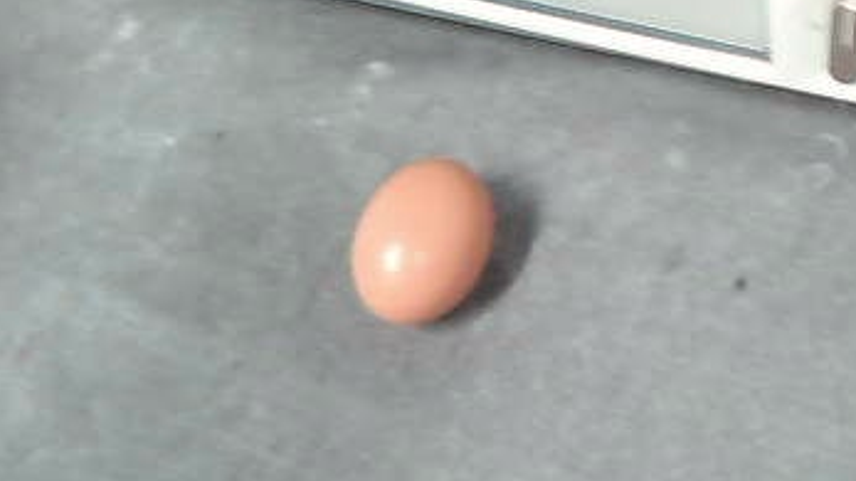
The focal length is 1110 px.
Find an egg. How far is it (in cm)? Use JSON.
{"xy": [425, 228], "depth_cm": 35.2}
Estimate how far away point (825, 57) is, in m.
0.33
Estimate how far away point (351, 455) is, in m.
0.37
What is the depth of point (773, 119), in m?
0.38
